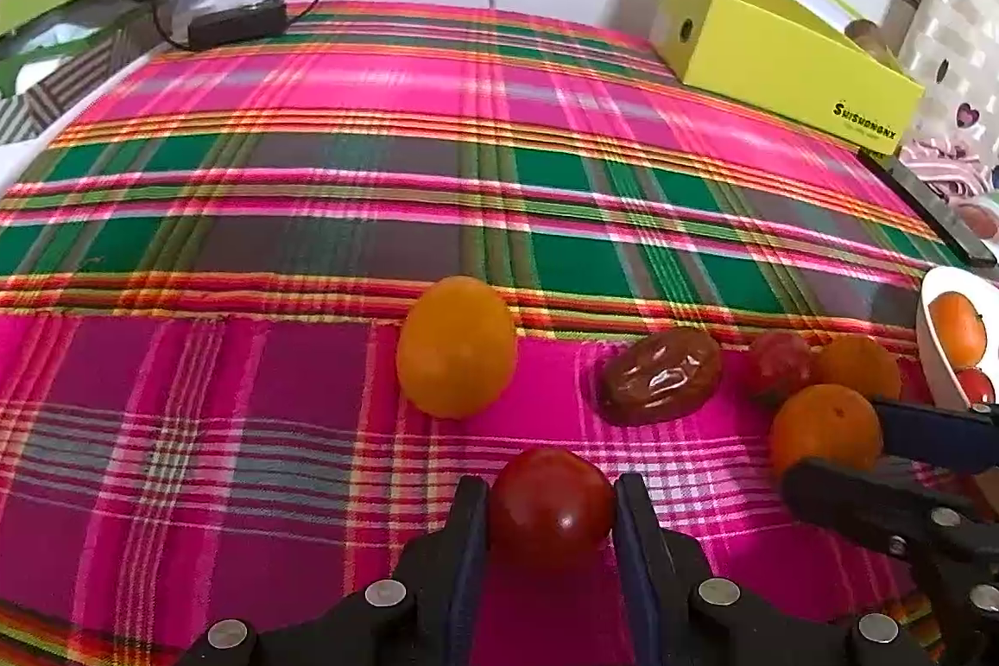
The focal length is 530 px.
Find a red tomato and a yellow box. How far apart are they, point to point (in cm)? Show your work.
Red tomato: at (551, 522), depth: about 10.7 cm
Yellow box: at (784, 51), depth: about 39.2 cm
Difference across the image: about 37.4 cm
Depth difference = 39.2 - 10.7 = 28.5 cm
Distance = sqrt(difference across the image^2 + depth difference^2) = sqrt(37.4^2 + 28.5^2) = 47.0 cm
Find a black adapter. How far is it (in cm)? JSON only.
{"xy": [236, 21], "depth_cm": 32.0}
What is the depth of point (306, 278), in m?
0.172
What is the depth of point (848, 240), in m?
0.286
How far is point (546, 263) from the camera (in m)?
0.203
